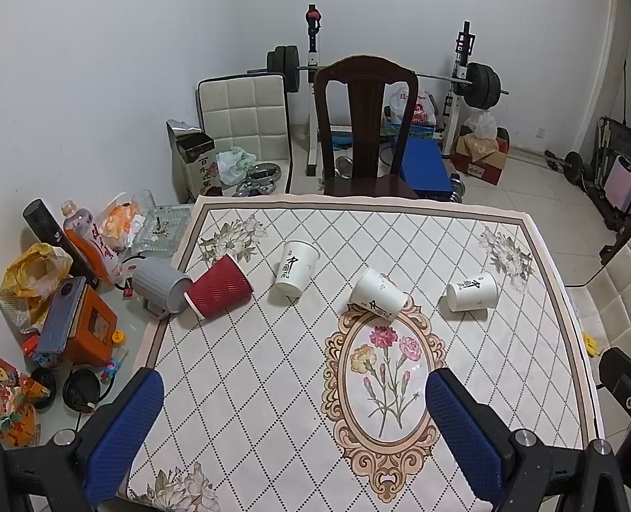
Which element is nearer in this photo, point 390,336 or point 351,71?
point 390,336

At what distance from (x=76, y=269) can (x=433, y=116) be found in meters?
2.193

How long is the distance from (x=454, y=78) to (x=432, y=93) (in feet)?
1.132

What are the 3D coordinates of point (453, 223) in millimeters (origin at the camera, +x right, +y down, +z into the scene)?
(339, -83, 730)

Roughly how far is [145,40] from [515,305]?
129.6 cm

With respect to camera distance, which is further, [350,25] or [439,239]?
[350,25]

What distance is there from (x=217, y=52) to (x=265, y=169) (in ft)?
2.617

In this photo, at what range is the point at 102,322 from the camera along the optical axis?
0.502 meters

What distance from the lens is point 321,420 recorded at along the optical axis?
44.5 cm

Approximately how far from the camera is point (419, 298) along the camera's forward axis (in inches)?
23.33

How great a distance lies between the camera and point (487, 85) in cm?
161.7

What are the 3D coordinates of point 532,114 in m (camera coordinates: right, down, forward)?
(1.918, -1.262, 2.114)

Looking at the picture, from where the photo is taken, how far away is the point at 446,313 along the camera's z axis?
569 mm

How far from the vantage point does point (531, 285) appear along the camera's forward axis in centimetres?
60.8

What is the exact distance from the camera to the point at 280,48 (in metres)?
1.673

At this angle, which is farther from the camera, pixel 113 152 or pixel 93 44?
pixel 113 152

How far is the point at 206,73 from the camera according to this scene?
4.413 ft
